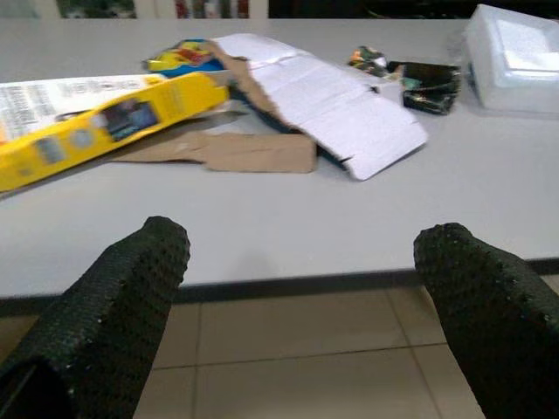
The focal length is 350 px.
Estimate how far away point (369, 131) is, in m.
0.26
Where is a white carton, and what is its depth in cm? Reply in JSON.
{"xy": [513, 47], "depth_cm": 35.2}
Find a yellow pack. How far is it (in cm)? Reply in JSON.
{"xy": [134, 115], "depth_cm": 25.1}
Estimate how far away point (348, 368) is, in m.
0.83
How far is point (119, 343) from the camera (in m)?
0.06
